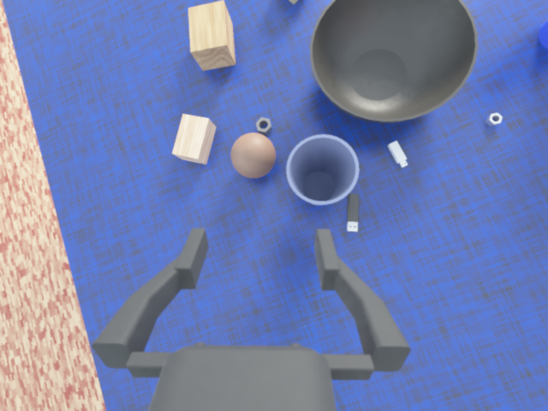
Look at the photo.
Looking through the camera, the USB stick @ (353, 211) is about 32.3 centimeters away.
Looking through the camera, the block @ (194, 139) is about 34.2 centimeters away.
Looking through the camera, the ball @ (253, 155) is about 30.0 centimeters away.
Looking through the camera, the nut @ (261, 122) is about 35.5 centimeters away.
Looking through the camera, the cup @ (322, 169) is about 33.1 centimeters away.
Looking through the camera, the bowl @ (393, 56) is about 34.1 centimeters away.
